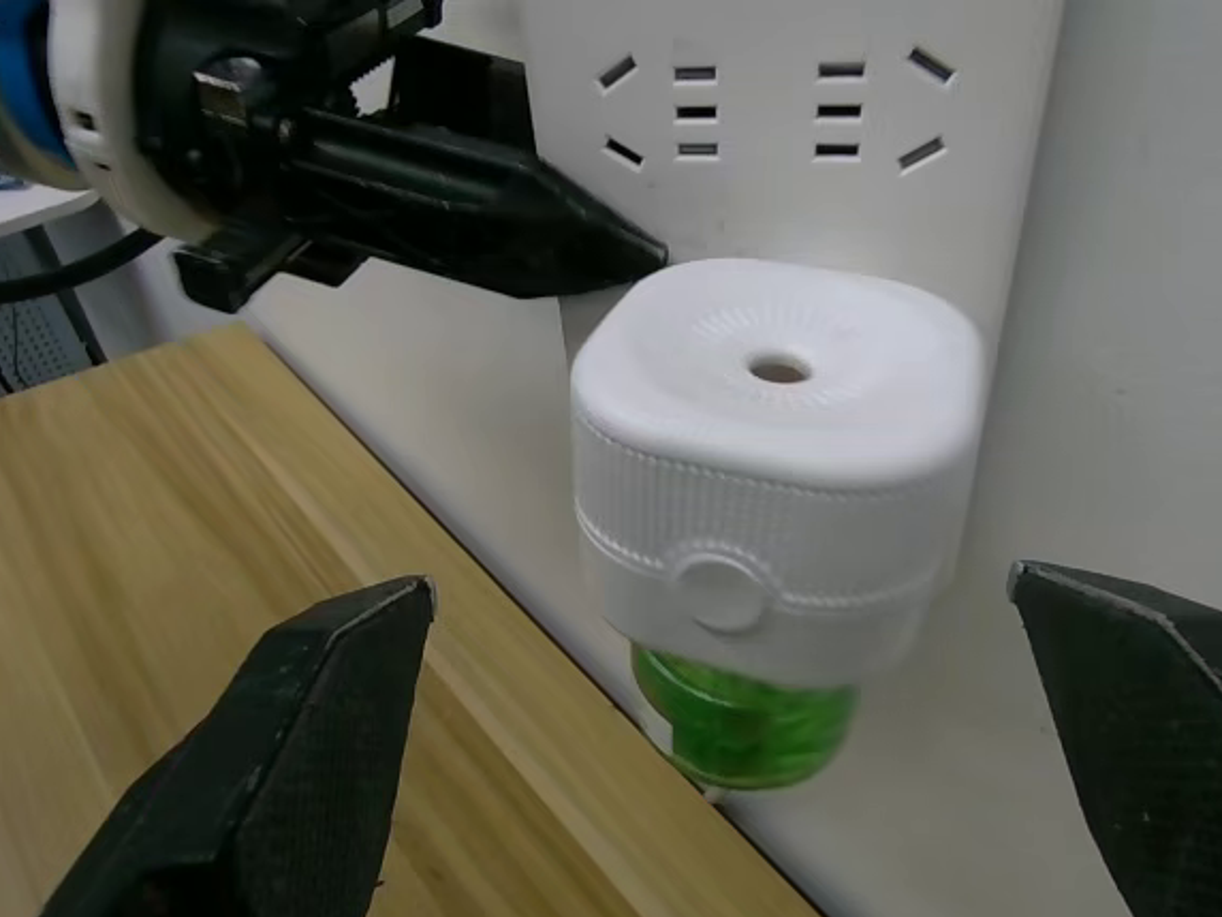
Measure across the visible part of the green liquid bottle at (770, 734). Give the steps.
Physical size ≈ 3.6 cm
Edges: (656, 713), (838, 747)
Size in pixels = sqrt((838 - 656)^2 + (747 - 713)^2) = 185 px
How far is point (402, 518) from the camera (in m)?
0.482
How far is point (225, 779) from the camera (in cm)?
6.1
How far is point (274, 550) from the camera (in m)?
0.457
